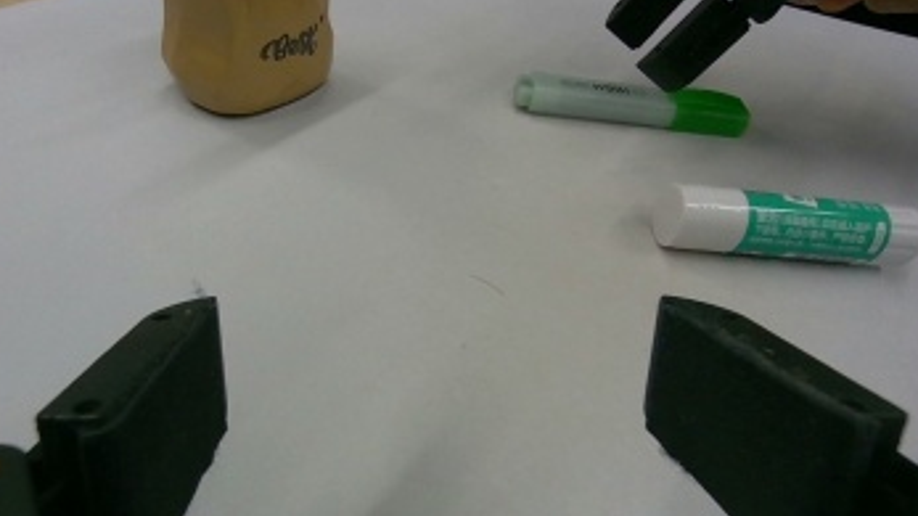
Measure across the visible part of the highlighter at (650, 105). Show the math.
Physical span ≈ 12.4 cm
Opposite edges: (514, 90), (750, 117)
Span in pixels = √((750 - 514)² + (117 - 90)²) = 238 px
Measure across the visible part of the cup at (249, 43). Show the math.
Physical span ≈ 8.0 cm
Opposite edges: (162, 43), (332, 43)
Span in pixels = 332 - 162 = 170 px
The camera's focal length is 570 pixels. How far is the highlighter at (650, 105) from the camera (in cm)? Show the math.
Distance = focal length · physical span / span in pixels = 570 · 12.4 / 238 = 29.7 cm
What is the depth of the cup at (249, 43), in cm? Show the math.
Distance = focal length · physical span / span in pixels = 570 · 8.0 / 170 = 26.8 cm
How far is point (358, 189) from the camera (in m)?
0.248
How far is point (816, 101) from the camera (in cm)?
34.0
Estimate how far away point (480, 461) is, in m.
0.164
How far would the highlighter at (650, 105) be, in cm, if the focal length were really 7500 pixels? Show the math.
Distance = focal length · physical span / span in pixels = 7500 · 12.4 / 238 = 390.8 cm
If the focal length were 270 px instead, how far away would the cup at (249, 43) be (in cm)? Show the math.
Distance = focal length · physical span / span in pixels = 270 · 8.0 / 170 = 12.7 cm
